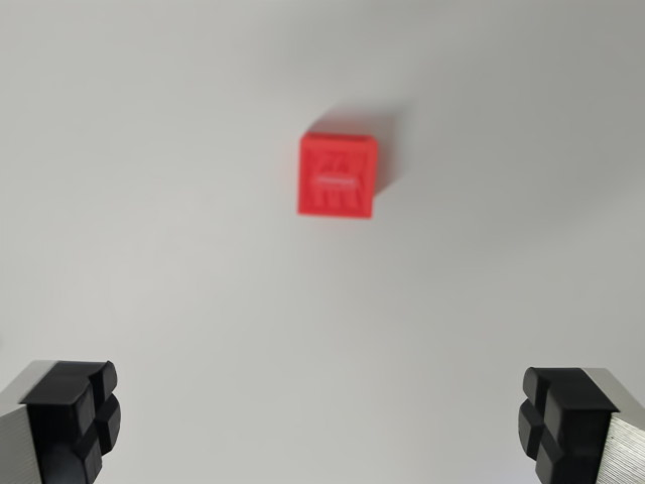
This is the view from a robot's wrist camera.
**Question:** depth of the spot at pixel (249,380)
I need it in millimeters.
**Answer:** Approximately 458 mm

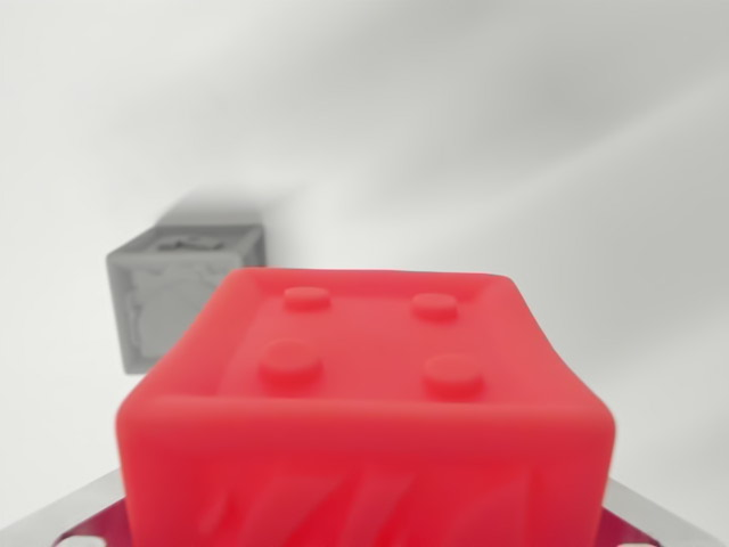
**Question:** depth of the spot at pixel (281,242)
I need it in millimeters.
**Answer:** Approximately 286 mm

